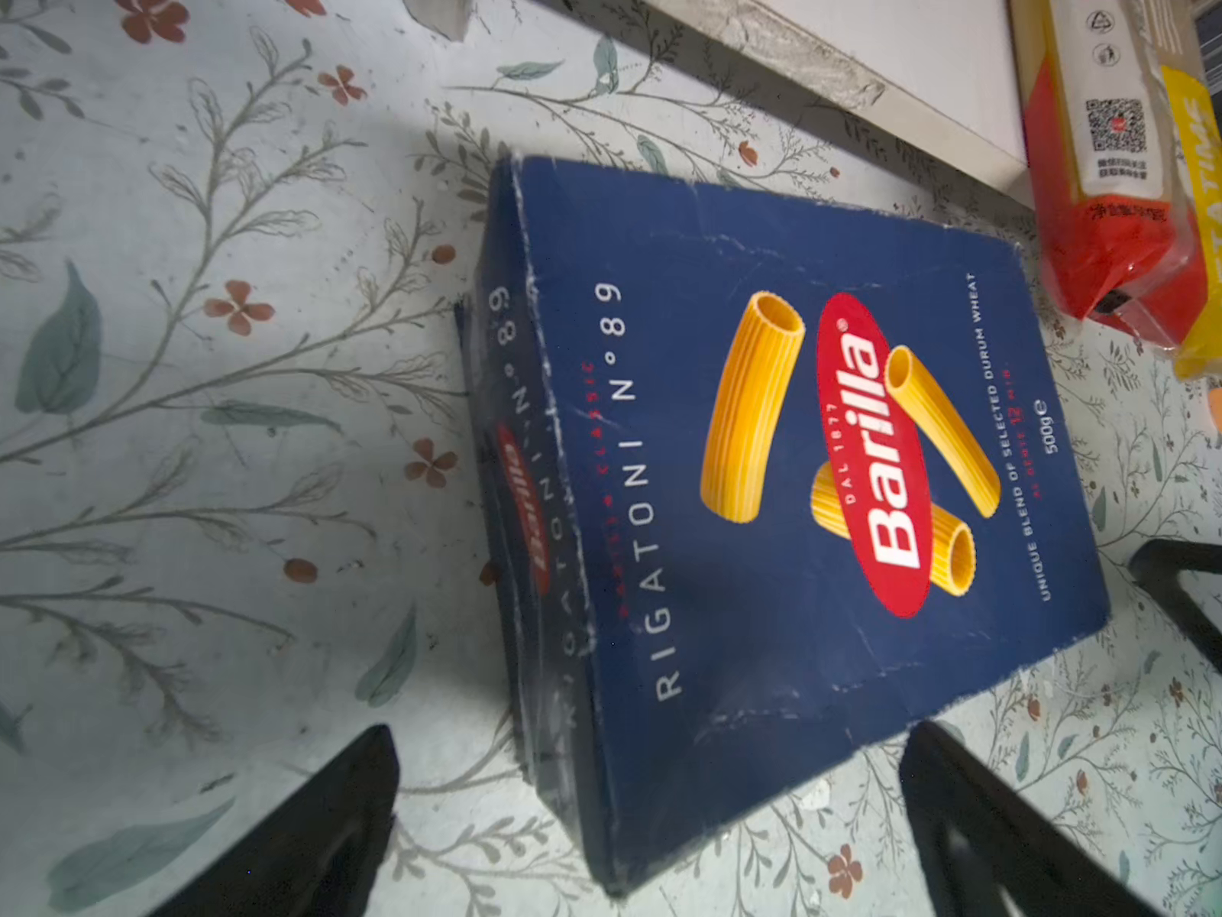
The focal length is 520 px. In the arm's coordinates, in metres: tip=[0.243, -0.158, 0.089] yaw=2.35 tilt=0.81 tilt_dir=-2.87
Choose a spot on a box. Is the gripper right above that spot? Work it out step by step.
Box: pixel (707, 338)
Spot straight below the gripper: (624, 743)
Error right in the picture ≈ 0.021 m
Error up in the picture ≈ 0.084 m
Picture right, in the arm's axes = (cos(yaw), sin(yaw)) = (cos(2.35), sin(2.35)) = (-0.703, 0.711)
Picture up, in the arm's axes = (-sin(yaw), cos(yaw)) = (-0.711, -0.703)
Move = error right × picture right + error up × picture up = 0.021 × (-0.703, 0.711) + 0.084 × (-0.711, -0.703) = (-0.074, -0.044) m
Target = tip + move = (0.243, -0.158) + (-0.074, -0.044) = (0.169, -0.202) m
Distance to move = √((-0.074)² + (-0.044)²) = 0.086 m
Lined up (within 0.02 m)? 0.086 ≥ 0.02, so no
